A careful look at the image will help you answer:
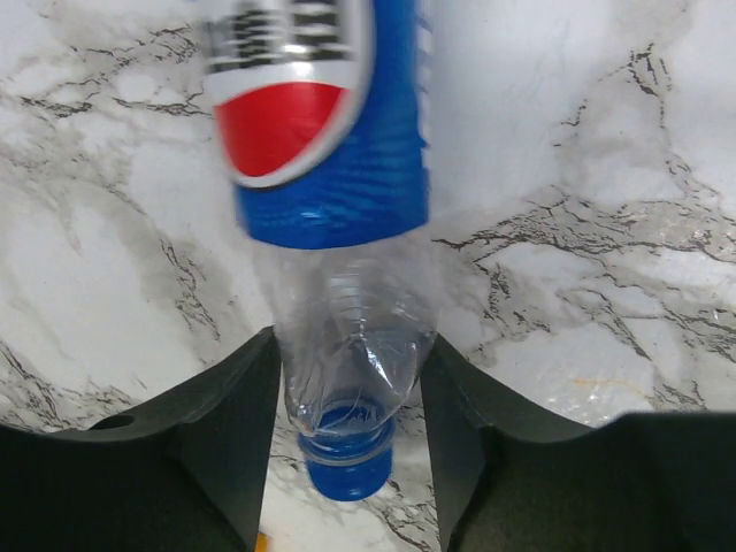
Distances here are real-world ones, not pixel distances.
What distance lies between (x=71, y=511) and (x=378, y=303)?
90 mm

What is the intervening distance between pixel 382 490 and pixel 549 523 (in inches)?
5.34

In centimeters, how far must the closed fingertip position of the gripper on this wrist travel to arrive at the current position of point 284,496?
8.2

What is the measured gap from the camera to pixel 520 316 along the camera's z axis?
0.143 meters

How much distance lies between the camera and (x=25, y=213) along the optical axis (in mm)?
177

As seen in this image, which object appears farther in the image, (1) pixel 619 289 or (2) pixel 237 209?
(2) pixel 237 209

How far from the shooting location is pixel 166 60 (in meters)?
0.149

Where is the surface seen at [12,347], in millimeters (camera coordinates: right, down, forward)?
(-160, 29, 198)

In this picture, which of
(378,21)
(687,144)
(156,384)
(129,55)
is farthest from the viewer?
(156,384)

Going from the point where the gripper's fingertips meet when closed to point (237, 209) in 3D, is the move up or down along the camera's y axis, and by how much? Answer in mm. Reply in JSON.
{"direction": "up", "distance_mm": 44}

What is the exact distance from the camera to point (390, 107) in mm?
98

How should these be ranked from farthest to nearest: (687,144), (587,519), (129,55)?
(129,55) > (687,144) > (587,519)

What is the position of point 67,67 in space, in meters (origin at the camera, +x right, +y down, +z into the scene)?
(-0.108, -0.076, 0.157)

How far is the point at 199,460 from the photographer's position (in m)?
0.075

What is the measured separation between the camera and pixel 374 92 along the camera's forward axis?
95 millimetres

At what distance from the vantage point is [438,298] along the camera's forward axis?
14.8 centimetres

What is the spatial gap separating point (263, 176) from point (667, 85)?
0.357 ft

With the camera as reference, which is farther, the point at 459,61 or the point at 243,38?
the point at 459,61

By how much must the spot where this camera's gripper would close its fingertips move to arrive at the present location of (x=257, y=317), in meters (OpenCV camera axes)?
(-0.035, -0.006, 0.016)

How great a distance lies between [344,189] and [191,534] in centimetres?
7.2

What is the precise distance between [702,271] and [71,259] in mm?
221

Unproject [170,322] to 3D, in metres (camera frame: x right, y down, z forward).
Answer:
(-0.078, 0.016, 0.175)

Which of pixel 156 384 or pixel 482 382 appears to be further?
pixel 156 384

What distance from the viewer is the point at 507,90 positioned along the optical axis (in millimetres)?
128

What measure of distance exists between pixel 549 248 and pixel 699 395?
6.5 centimetres

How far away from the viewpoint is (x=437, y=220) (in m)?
0.142

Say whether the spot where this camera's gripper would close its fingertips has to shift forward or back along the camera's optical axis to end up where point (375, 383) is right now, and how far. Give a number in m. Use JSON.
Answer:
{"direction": "back", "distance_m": 0.021}
